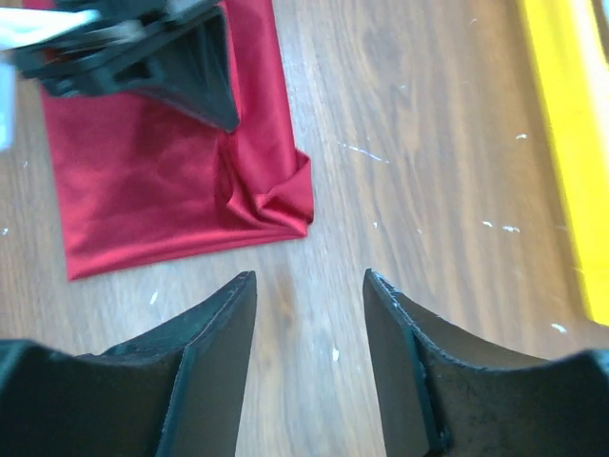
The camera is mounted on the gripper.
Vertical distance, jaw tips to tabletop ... 5.4 inches
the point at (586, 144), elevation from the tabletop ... 1.7 inches
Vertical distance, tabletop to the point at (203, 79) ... 2.2 inches
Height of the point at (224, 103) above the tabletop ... 1.2 inches
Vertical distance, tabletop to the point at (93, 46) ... 4.8 inches
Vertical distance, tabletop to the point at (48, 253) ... 0.0 inches
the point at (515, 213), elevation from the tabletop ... 0.0 inches
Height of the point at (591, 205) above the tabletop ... 1.3 inches
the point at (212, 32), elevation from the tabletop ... 2.4 inches
